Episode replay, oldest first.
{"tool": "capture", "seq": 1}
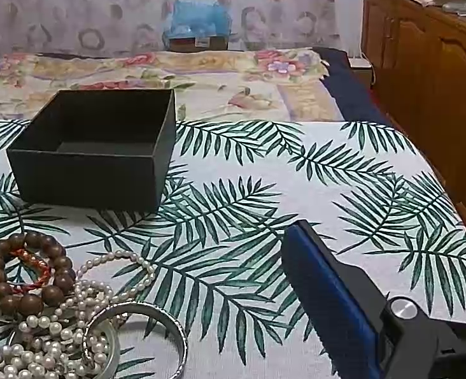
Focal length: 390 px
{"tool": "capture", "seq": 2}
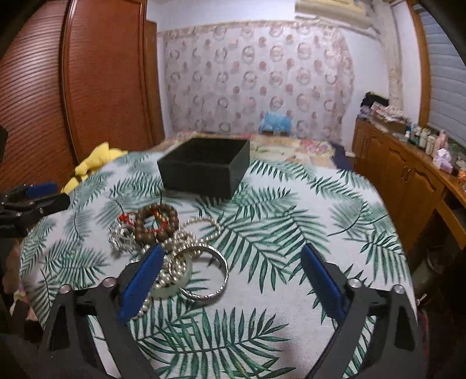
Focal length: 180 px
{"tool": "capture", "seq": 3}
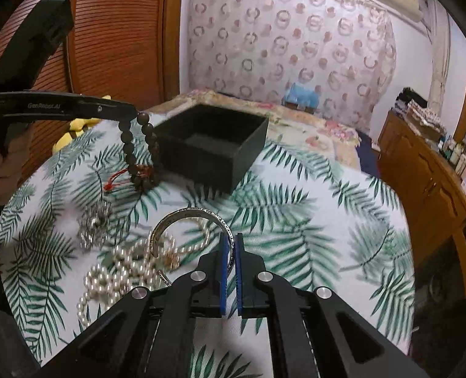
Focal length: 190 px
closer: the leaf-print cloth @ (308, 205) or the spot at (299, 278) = the spot at (299, 278)
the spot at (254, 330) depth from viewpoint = 12 centimetres
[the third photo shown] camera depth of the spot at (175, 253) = 16 centimetres
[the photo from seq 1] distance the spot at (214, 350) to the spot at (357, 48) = 232 centimetres
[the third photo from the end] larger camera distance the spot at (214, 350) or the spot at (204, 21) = the spot at (204, 21)
